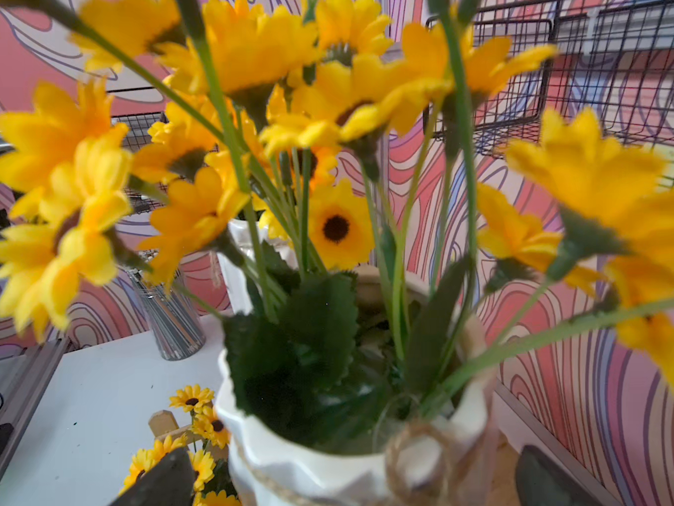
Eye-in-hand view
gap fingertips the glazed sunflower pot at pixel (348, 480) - 3 cm.
